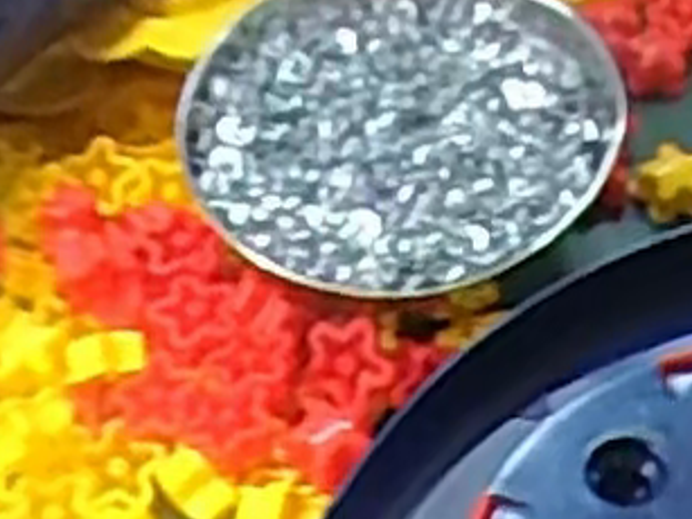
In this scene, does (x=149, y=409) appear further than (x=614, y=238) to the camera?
No

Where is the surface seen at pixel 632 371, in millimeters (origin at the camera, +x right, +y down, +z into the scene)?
(79, 31, 439)

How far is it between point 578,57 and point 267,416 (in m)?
0.16

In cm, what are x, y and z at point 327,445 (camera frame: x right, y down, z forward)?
(-0.5, 5.2, 44.2)

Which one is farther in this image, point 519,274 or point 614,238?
point 614,238

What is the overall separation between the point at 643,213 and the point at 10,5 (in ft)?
0.71

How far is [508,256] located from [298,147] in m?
0.07

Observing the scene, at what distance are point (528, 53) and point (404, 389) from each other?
122mm

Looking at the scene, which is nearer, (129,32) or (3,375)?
(3,375)

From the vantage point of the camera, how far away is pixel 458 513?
0.41m

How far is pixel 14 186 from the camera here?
498 millimetres

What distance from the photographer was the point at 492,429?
1.416 feet

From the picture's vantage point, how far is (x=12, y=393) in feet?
1.46

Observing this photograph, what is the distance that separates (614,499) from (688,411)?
3.5 centimetres

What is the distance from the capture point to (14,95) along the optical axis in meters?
0.54

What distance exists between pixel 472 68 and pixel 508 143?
0.107 feet

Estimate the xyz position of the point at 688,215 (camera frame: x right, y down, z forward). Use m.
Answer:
(0.112, -0.014, 0.520)

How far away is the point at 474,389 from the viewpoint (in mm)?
433

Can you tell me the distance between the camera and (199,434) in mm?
440

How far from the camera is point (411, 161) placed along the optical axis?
18.69 inches

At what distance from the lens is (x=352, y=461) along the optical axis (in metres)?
0.43
